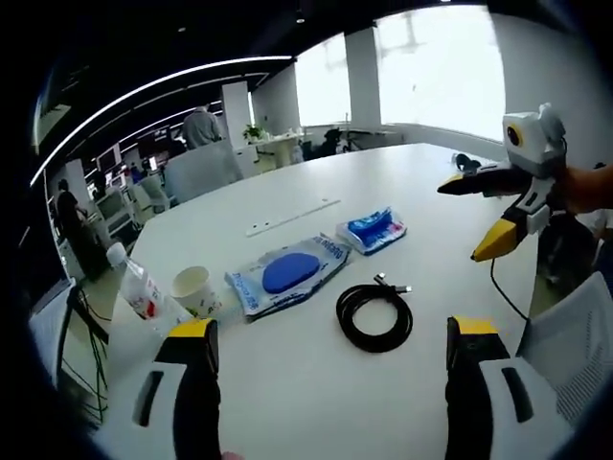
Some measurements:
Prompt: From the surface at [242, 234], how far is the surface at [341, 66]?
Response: 353.3 cm

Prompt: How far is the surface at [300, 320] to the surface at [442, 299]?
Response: 22.4 cm

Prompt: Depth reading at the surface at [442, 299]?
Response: 27.3 cm

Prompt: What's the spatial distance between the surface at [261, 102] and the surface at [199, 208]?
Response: 613.5 cm

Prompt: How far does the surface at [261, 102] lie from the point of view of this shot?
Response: 507.0 cm

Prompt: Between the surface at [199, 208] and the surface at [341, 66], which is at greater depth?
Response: the surface at [341, 66]

